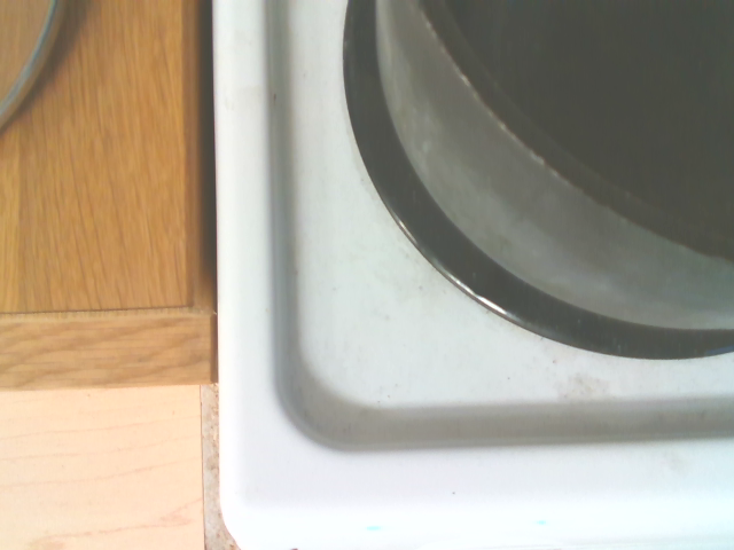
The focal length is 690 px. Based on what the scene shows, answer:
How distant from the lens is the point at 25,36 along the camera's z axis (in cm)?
22.0

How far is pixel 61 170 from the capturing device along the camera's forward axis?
213mm

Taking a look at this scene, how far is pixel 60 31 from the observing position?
0.709 feet

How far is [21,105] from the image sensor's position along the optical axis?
0.708ft

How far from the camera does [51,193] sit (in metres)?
0.212

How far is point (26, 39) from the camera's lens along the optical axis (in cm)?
22.0

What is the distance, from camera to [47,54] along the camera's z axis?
215 millimetres

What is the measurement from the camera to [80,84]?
21.4 cm

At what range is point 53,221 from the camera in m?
0.211
